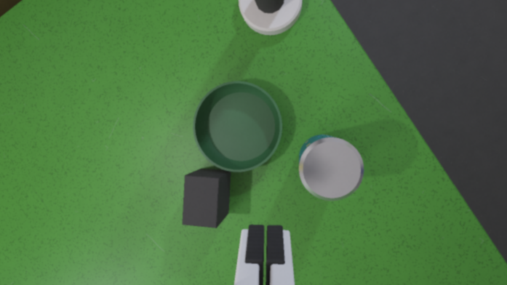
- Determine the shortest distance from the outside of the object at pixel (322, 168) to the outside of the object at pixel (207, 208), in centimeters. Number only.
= 10
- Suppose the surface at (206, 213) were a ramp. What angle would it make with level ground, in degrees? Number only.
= 0
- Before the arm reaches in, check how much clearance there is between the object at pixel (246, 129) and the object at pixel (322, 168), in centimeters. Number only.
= 3
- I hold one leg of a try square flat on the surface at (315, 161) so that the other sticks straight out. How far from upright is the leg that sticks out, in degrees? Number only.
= 0
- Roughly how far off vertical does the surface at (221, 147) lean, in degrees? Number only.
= 90
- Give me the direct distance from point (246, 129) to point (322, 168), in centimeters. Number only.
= 16
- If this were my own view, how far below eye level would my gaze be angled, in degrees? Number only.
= 80
